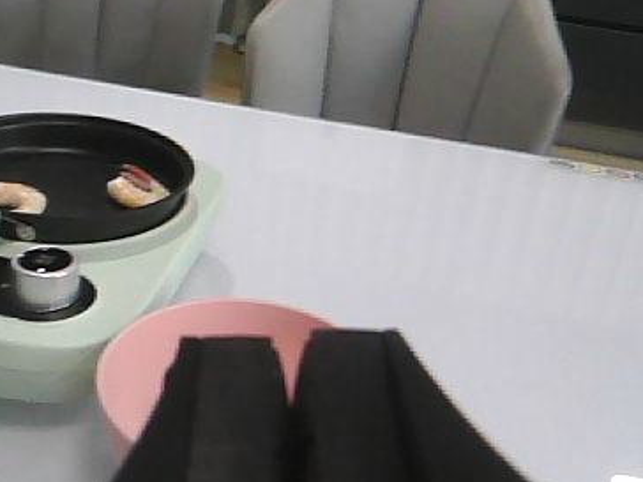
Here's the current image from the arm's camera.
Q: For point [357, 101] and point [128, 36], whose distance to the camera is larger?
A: point [128, 36]
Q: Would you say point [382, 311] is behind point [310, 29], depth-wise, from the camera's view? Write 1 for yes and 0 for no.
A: 0
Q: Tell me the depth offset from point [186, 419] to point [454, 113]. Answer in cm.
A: 124
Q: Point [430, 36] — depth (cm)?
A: 134
